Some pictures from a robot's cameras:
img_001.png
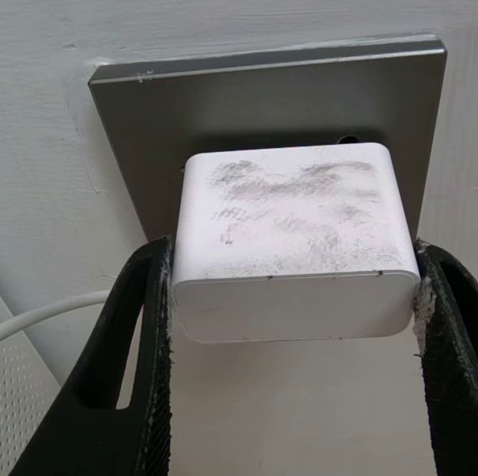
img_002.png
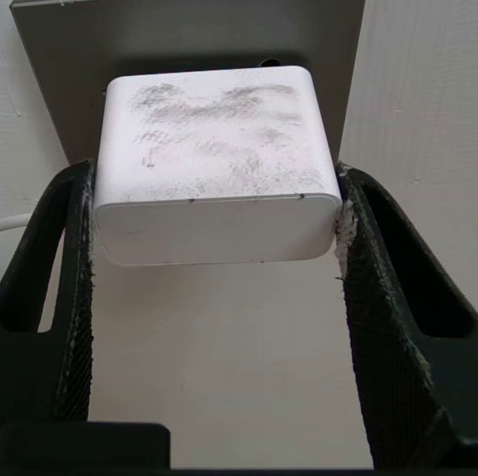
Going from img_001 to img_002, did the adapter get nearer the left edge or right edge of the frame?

left edge

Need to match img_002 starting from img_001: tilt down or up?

down

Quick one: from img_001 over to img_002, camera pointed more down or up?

down

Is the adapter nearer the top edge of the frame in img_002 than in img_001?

yes

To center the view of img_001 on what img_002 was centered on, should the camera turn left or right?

right

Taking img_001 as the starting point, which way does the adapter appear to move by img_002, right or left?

left

